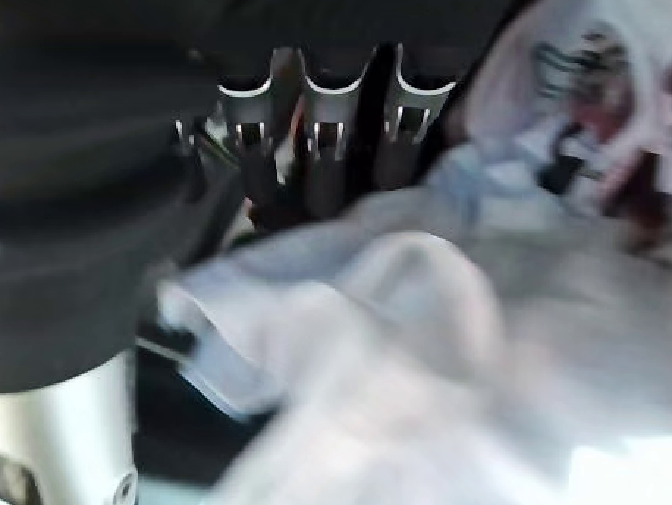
**whether the spot at (79,90) is farther from the viewer than the spot at (332,132)**
Nope

**Tell me which of the spot at (392,9) and the spot at (427,69) sits nearer to the lens.**
Looks like the spot at (392,9).

**Measure how far the spot at (427,69) and the spot at (392,9) are from each other.**
About 44mm apart.

**I need to know which is nearer the camera, the spot at (75,432) or the spot at (257,109).**
The spot at (75,432) is the nearer one.

**how far is the spot at (5,168) from the spot at (75,432) in real life**
That's roughly 44mm.

